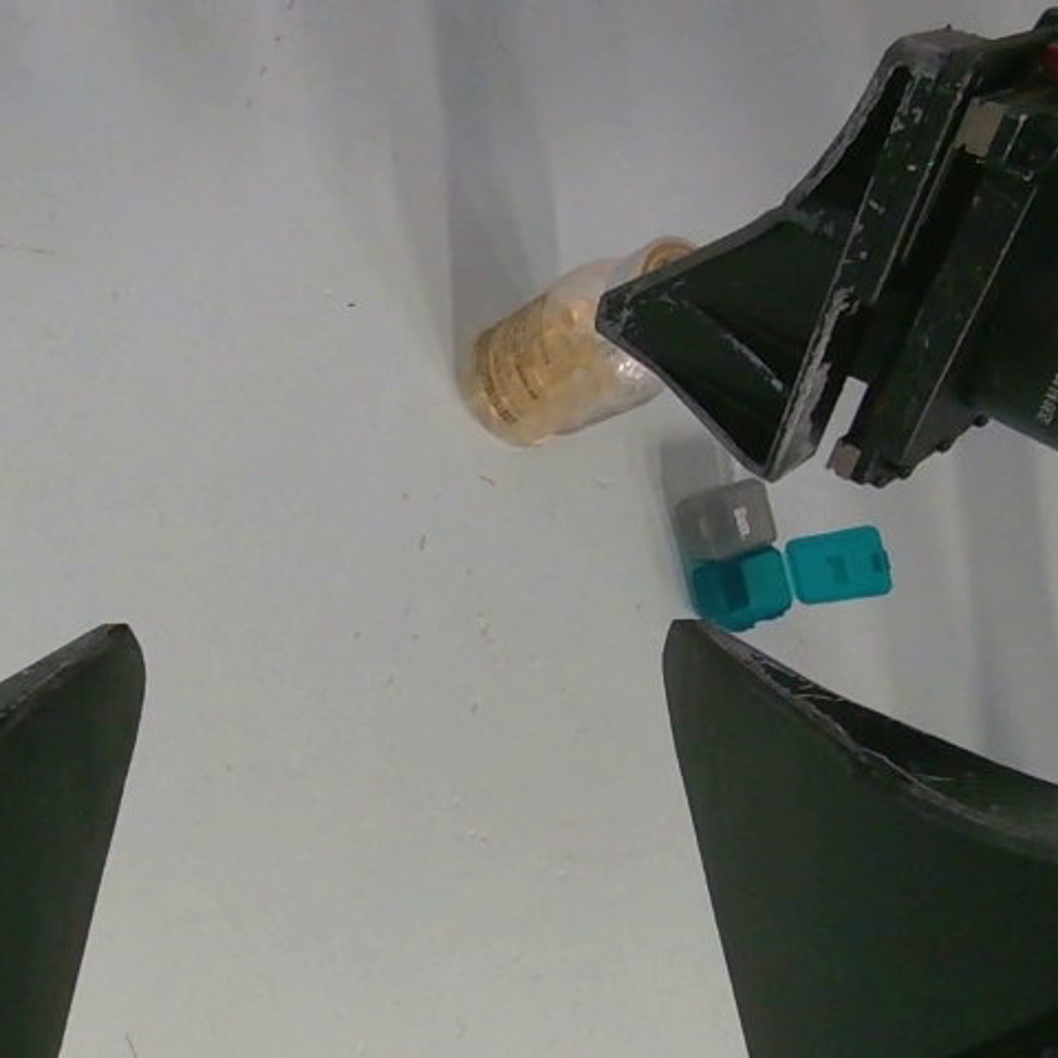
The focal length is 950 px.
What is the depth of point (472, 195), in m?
0.37
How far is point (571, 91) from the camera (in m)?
0.41
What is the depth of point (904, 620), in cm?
46.1
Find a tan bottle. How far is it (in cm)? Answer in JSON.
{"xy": [549, 380], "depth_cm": 31.3}
